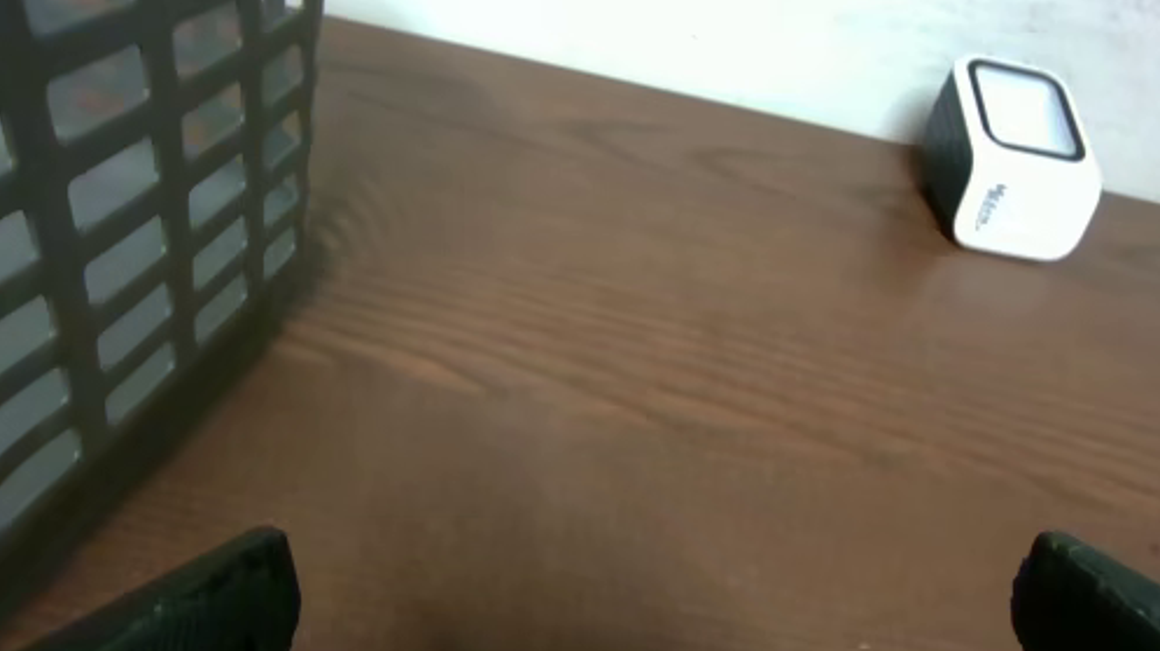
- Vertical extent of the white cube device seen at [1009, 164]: 8.6 centimeters.
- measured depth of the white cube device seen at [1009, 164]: 45.0 centimeters.
